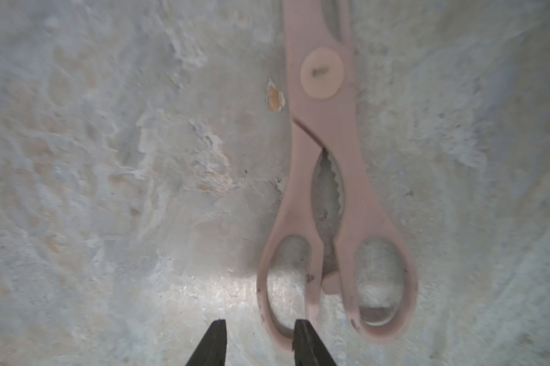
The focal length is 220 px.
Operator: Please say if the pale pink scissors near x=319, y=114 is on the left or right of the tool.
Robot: right
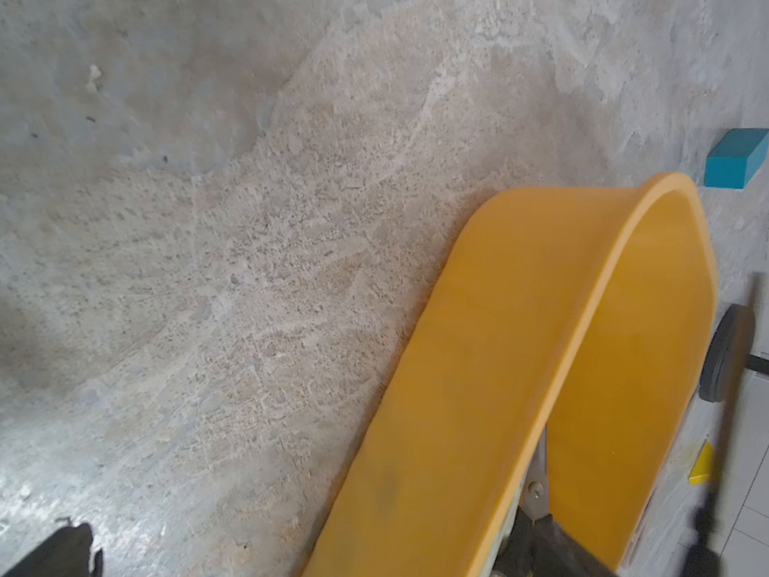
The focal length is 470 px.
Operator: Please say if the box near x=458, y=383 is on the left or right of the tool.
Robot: right
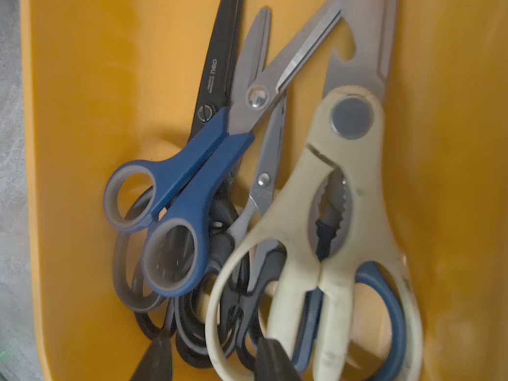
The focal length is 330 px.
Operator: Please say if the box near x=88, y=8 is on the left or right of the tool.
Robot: left
